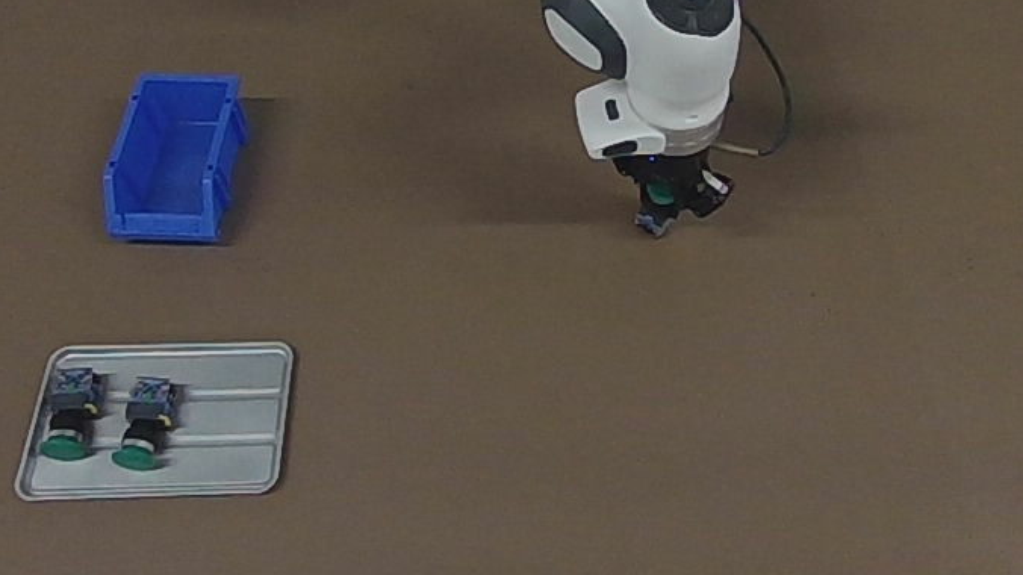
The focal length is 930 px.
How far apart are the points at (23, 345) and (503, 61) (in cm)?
60.5
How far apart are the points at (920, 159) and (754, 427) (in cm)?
39.0
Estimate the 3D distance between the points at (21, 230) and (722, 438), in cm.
75.9
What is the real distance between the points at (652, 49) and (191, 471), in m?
0.568
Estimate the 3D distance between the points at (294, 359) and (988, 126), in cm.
83.2
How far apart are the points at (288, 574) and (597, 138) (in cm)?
46.3
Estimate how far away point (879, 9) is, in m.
1.206
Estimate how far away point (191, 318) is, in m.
0.941
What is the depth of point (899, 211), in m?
1.026
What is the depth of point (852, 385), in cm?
91.5
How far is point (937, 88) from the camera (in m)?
1.133
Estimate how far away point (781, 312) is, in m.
0.961
